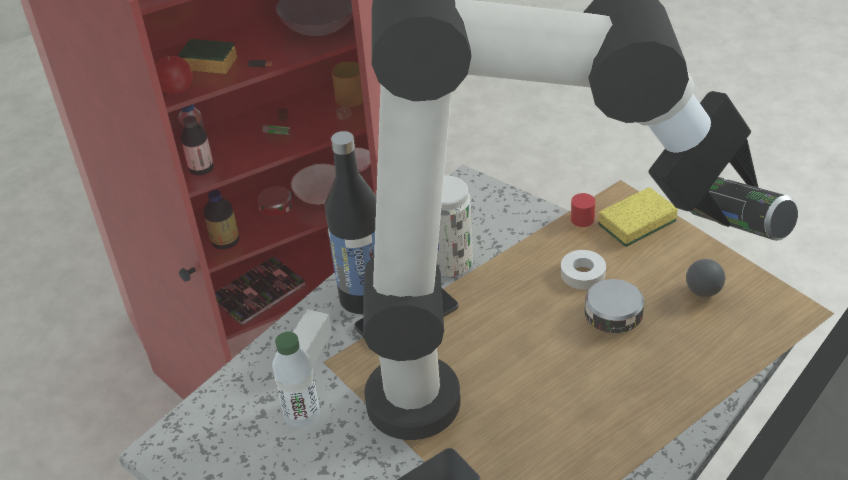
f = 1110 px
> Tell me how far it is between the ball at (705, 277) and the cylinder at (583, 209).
They're about 0.24 m apart.
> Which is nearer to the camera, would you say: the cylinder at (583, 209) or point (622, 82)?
Going with point (622, 82).
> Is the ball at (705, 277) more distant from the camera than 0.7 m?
yes
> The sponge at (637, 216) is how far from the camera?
About 1.76 m from the camera.
